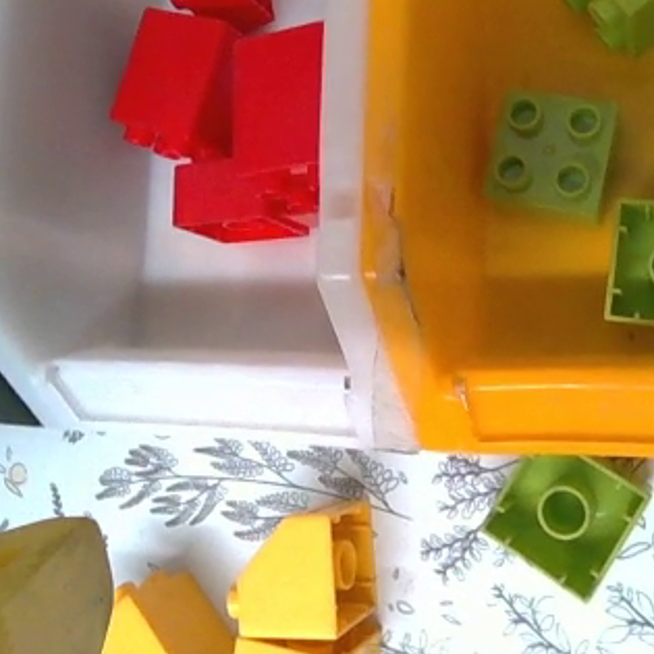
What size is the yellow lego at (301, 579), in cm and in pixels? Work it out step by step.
Physical span ≈ 3.2 cm
Edge pixels: (301, 515), (301, 640)
Apparent span = 640 − 515 = 125 px
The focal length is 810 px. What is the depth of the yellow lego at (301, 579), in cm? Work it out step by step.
Depth = focal length × physical span ÷ apparent span = 810 × 3.2 ÷ 125 = 20.7 cm
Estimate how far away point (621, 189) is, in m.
0.23
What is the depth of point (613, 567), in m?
0.22
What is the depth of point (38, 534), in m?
0.08
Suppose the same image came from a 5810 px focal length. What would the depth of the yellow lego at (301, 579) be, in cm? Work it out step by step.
Depth = focal length × physical span ÷ apparent span = 5810 × 3.2 ÷ 125 = 148.7 cm
